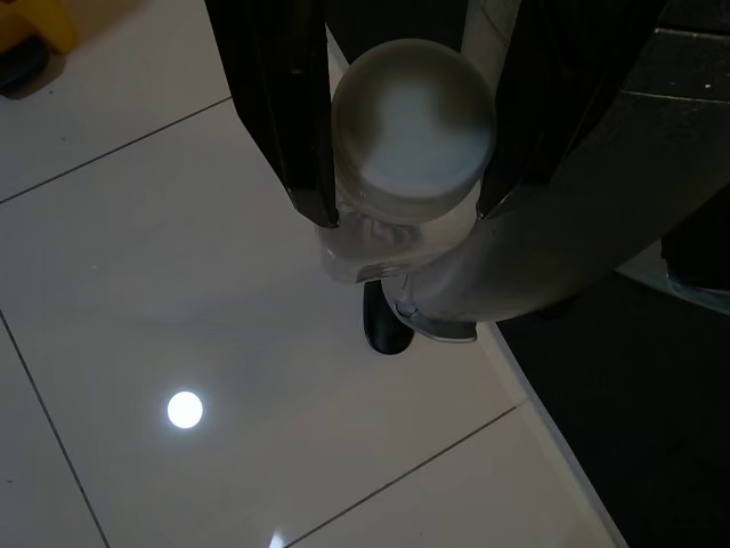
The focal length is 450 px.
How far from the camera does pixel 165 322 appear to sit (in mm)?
581

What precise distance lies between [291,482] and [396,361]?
0.20 metres

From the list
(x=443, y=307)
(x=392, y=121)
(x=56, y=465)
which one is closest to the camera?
(x=392, y=121)

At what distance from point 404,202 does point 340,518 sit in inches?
22.09

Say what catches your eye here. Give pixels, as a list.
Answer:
- clear bottle [411,114]

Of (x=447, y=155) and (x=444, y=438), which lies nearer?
(x=447, y=155)

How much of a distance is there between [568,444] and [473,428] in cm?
13.3

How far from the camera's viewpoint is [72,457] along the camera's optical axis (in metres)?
0.56

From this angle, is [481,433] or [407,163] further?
[481,433]

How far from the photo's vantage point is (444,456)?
0.58 metres

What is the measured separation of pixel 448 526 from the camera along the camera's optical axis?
56.6cm

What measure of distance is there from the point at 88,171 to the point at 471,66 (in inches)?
25.62

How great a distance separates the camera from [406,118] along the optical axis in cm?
9.2

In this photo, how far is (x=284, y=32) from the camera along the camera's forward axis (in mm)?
66

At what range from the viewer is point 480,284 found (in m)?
0.19

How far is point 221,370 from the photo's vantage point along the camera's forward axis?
575 millimetres

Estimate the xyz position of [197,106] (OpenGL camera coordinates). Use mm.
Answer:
(-239, 249, -637)

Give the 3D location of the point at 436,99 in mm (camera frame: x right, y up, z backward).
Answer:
(14, 37, -91)
